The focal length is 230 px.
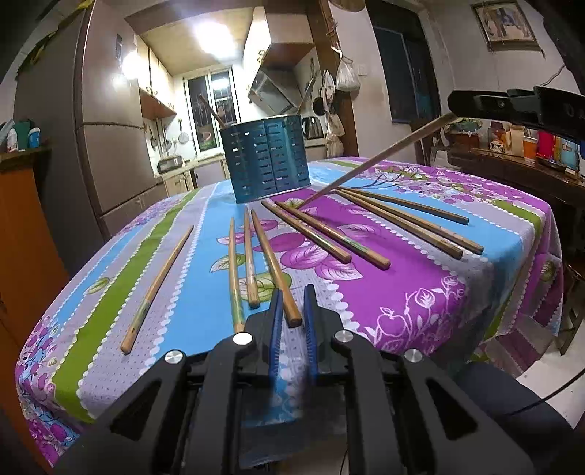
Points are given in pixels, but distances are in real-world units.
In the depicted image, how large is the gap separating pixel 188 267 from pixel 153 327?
84 mm

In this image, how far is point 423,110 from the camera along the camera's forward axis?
5.188ft

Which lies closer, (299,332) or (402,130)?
(299,332)

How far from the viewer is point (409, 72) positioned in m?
1.38

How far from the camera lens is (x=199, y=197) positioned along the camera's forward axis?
561 mm

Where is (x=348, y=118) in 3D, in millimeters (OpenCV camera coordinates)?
(384, -866, 1366)

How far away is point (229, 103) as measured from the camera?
2.98 m

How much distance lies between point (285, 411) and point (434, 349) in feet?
0.31

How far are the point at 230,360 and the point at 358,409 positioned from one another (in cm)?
4.3

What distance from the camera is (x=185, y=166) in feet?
8.39

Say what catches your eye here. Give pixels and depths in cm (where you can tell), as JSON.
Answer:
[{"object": "floral tablecloth", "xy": [421, 285], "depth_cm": 12.3}, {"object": "dark sideboard", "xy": [523, 172]}, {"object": "blue slotted utensil holder", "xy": [266, 161], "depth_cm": 37.4}, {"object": "chopstick", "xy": [380, 157]}]

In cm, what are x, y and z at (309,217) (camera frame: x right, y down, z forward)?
(1.9, -2.7, 25.4)

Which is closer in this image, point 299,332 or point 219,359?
point 219,359

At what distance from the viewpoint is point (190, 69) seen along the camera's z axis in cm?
239.8

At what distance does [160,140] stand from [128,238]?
3.24 meters

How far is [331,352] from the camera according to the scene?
2.88 inches

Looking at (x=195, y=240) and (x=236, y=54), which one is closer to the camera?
(x=195, y=240)

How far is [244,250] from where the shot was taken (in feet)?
0.69
